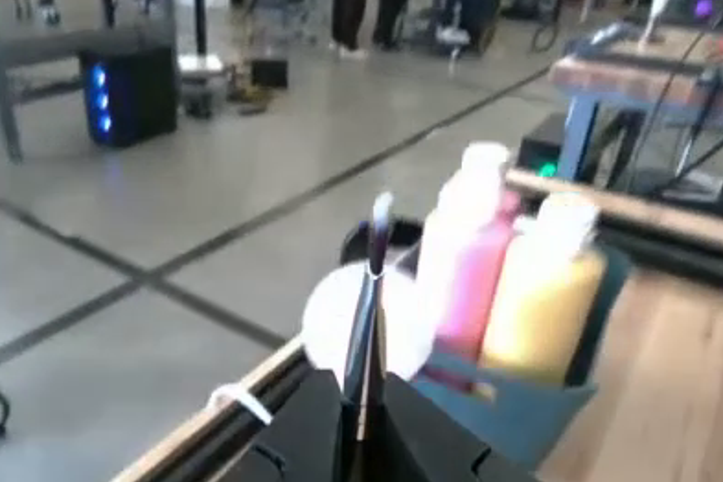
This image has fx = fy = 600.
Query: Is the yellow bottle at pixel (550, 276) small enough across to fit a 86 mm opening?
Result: yes
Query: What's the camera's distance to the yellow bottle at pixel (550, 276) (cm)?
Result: 30.6 cm
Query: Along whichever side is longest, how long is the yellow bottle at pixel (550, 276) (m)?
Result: 0.103 m
